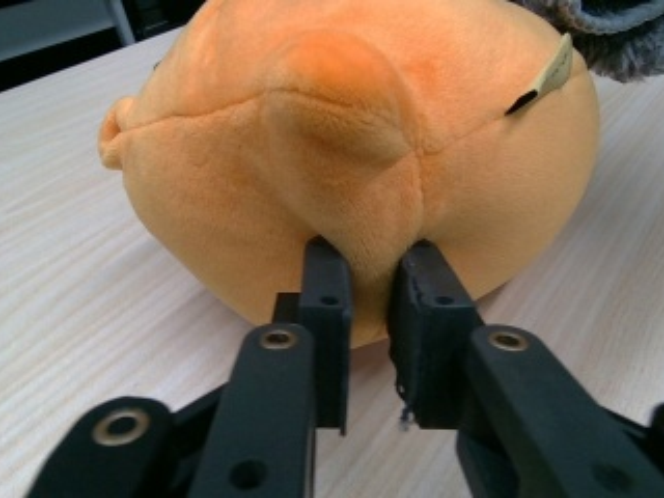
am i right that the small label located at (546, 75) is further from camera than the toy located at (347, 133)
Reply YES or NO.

YES

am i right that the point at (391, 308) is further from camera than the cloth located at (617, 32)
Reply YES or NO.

NO

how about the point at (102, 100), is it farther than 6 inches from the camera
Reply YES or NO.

YES

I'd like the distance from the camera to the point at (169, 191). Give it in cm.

Somewhere near 10.7 centimetres.

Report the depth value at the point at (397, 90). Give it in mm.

83 millimetres, roughly.

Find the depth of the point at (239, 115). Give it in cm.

10.3 centimetres or so.

